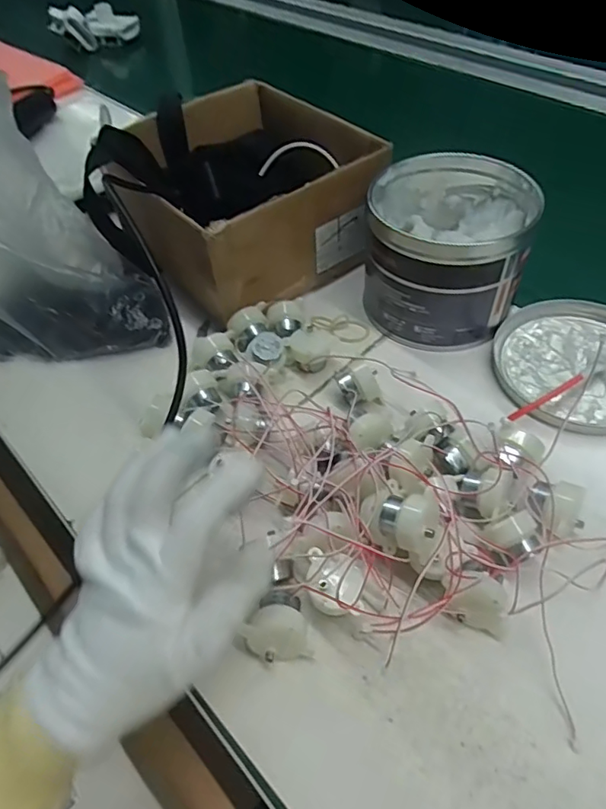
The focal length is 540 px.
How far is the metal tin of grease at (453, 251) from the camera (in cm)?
44.7
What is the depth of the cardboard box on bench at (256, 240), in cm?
51.9
